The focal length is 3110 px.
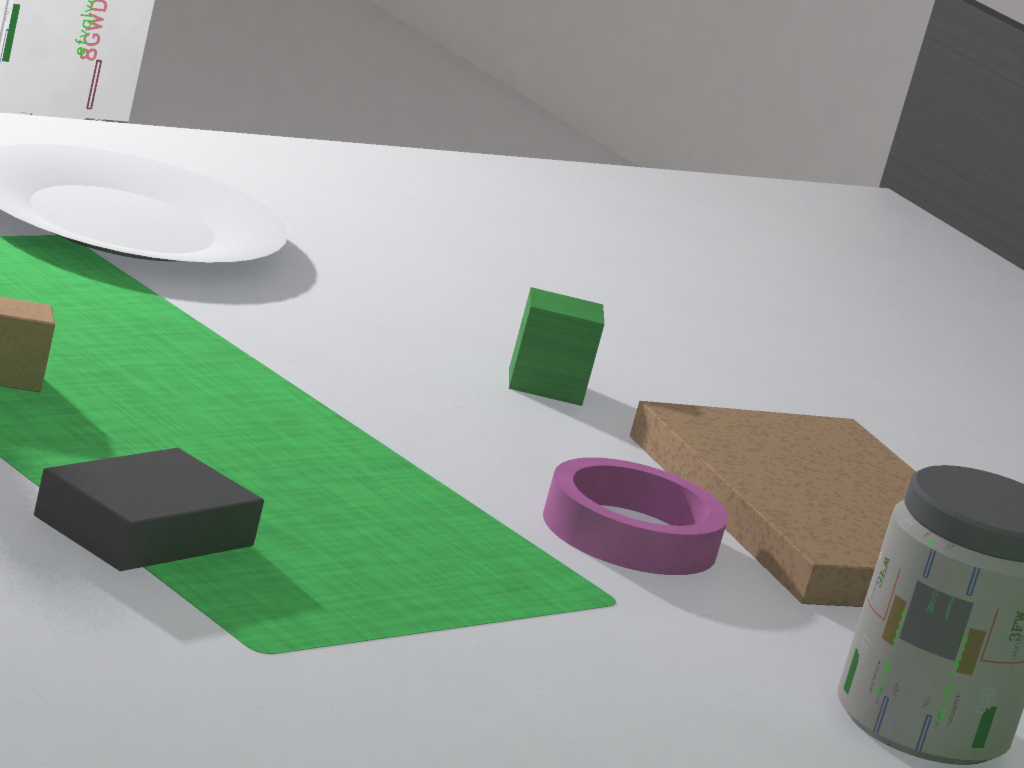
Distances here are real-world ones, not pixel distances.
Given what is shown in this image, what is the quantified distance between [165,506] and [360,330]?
16.42 inches

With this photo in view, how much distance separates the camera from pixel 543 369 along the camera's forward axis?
1.86m

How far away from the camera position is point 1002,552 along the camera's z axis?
1469 millimetres

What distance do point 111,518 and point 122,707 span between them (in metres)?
0.15

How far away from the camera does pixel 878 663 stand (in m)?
1.50

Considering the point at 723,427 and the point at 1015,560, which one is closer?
the point at 1015,560

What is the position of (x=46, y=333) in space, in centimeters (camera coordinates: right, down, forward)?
(-24.8, -2.7, 165.6)

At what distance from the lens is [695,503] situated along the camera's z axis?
1704 millimetres

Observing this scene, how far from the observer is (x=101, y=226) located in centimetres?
194.7

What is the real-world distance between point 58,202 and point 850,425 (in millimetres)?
519

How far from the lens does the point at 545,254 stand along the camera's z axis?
2.15 meters

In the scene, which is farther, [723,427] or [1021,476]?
[1021,476]

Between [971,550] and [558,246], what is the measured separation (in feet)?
2.44

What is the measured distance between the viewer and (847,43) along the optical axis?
15.891ft

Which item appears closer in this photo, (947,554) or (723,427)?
(947,554)

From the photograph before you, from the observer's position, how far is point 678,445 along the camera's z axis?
1.79m

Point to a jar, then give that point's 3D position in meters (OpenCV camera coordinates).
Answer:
(944, 621), at (0.206, 0.113, 1.480)

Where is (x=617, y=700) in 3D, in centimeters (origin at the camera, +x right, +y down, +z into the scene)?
(5.0, 15.1, 148.3)
